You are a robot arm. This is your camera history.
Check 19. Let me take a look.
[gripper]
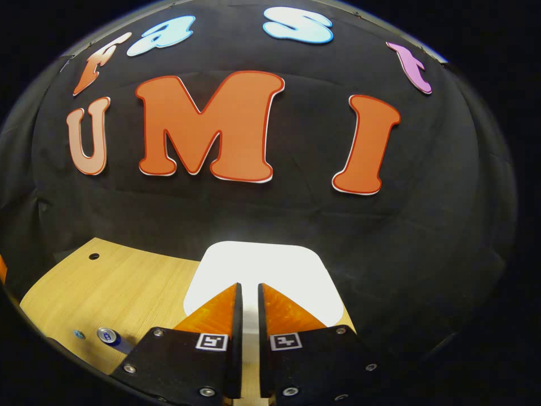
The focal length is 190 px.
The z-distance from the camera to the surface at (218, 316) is 8.8 cm.
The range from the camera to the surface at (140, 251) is 54.7 cm.
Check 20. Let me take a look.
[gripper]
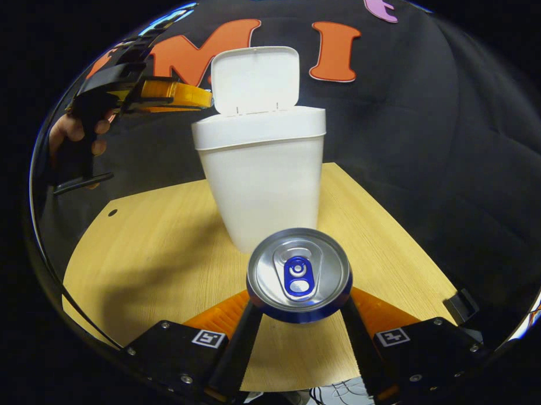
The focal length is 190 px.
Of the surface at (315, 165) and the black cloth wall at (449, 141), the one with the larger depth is the black cloth wall at (449, 141).
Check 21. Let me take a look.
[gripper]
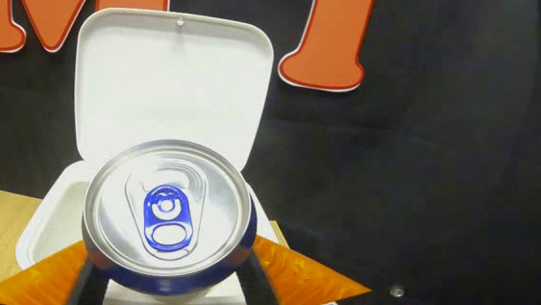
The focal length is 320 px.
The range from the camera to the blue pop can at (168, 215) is 9.7 cm.
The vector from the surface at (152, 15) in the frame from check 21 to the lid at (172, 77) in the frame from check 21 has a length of 7.0 cm.
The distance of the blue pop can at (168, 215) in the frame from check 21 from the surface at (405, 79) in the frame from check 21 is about 54.2 cm.
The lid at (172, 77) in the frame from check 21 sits 26.7 cm from the camera.
